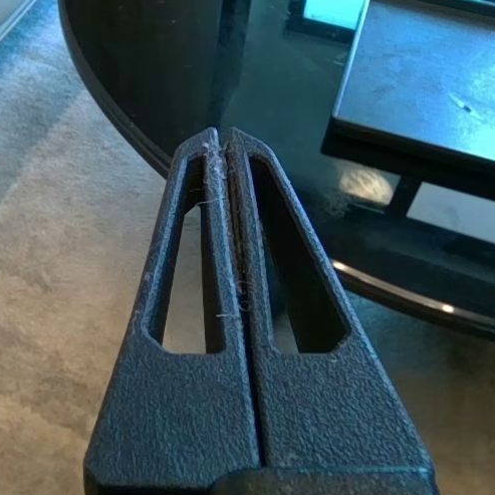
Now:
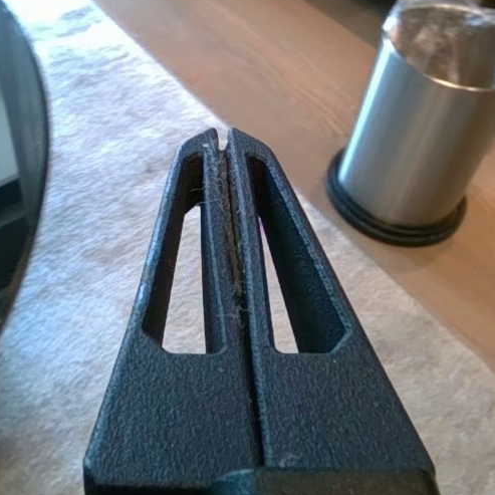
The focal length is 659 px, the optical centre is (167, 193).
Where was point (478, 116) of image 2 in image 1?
out of view
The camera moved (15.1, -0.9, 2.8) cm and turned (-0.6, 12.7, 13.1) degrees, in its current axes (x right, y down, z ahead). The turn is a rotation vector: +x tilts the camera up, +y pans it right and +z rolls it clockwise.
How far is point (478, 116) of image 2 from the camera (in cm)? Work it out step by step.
Match in image 1: out of view, so can't triangulate
Estimated depth ≈ 84.8 cm
